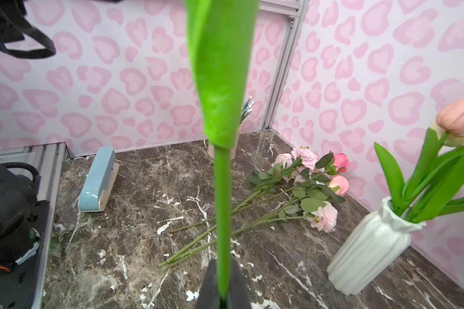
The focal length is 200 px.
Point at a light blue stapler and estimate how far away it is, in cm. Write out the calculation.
Location: (97, 178)
Edge pixels: (88, 211), (111, 147)
Size in the image = √((111 − 88)² + (211 − 147)²) = 68 px
Actual size ≈ 14.5 cm
Depth = focal length × actual size ÷ size in the image = 200 × 14.5 ÷ 68 = 42.6 cm
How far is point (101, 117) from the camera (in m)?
0.593
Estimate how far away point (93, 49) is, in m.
0.501
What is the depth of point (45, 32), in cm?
44.9
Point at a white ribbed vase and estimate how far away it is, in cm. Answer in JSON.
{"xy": [373, 249], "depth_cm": 30.2}
